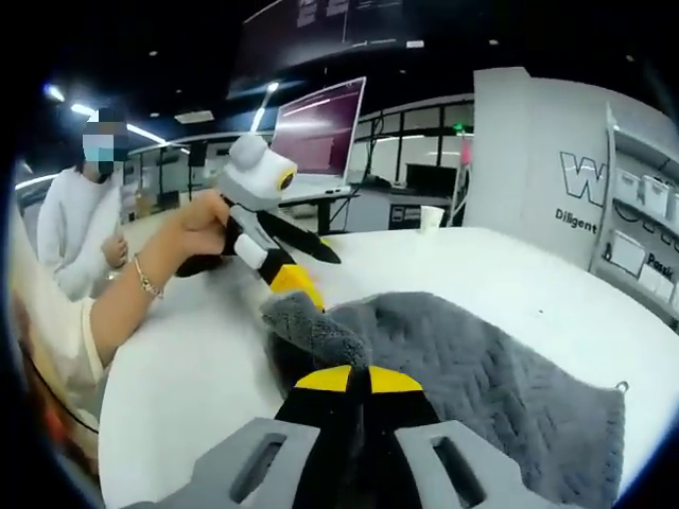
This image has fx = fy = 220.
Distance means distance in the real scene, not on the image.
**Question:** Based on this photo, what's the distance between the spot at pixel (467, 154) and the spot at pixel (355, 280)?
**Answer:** 2.443 m or so.

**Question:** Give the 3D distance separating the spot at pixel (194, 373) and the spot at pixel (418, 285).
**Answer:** They're about 0.326 m apart.

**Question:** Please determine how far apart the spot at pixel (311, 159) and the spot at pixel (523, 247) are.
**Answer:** I'd say 0.764 m.

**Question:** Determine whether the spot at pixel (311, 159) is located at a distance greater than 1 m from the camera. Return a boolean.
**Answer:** False

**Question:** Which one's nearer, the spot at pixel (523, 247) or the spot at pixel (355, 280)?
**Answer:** It's the spot at pixel (355, 280).

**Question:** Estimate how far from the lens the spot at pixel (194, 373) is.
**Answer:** The spot at pixel (194, 373) sits about 0.153 m away.

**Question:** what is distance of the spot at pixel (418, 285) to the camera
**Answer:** 0.348 m, roughly.

